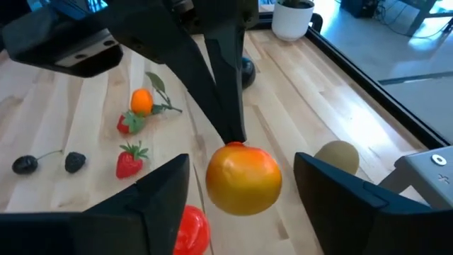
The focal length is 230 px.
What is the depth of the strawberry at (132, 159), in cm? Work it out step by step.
Physical size ≈ 3.8 cm
Endpoints: (132, 145), (132, 175)
Apparent size = 175 − 145 = 30 px
Depth = focal length × physical size ÷ apparent size = 230 × 3.8 ÷ 30 = 29.1 cm
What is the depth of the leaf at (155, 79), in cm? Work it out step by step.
Physical size ≈ 3.6 cm
Endpoints: (151, 72), (162, 91)
Apparent size = √((162 − 151)² + (91 − 72)²) = 22 px
Depth = focal length × physical size ÷ apparent size = 230 × 3.6 ÷ 22 = 37.6 cm
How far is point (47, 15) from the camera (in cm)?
10.8
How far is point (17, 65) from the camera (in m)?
0.466
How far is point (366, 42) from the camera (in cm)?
251.7
